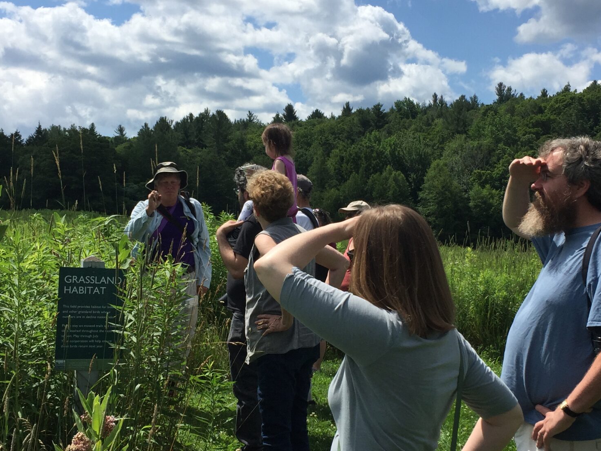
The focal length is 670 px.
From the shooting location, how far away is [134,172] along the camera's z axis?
988 centimetres

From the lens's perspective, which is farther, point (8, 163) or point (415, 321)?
point (8, 163)

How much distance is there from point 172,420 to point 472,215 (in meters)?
75.7

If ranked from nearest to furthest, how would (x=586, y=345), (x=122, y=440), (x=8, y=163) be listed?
(x=586, y=345) → (x=122, y=440) → (x=8, y=163)

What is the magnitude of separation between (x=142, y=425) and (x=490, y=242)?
1239 centimetres

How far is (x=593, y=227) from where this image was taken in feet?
8.64

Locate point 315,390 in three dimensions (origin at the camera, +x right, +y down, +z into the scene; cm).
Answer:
(18, 194, 778)

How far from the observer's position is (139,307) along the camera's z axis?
3.43 m

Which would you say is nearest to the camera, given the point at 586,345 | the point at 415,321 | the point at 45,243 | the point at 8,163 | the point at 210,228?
the point at 415,321

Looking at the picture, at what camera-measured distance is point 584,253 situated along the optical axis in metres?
2.58

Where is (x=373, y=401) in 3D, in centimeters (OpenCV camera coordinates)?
(22, 52, 196)

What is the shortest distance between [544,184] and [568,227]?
0.68ft

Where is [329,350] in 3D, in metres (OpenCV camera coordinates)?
(0.44, 1.91, 10.10)

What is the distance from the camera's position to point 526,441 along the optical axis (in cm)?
266

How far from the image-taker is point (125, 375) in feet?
11.1

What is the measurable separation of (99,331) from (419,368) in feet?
6.21

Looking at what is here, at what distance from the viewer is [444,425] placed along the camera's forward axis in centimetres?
687

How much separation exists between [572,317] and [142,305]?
2.08 m

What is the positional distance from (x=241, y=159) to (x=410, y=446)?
180ft

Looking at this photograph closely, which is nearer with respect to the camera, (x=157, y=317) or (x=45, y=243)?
(x=157, y=317)

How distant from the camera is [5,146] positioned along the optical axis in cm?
975

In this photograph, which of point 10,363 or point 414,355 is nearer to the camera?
point 414,355

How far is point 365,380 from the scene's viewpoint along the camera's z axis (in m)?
1.99
